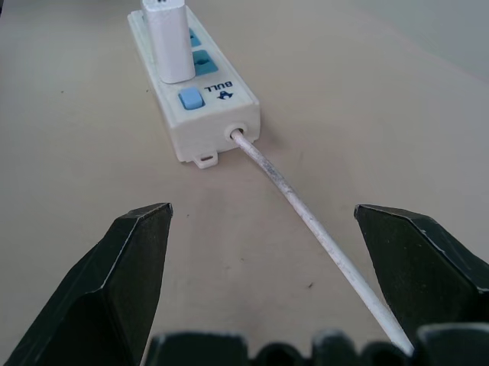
Confirm or deny: the blue switch at (191, 97) is wider than 0.03 m. (yes/no)
No
depth from camera for the power strip at (212, 104)
0.187 m
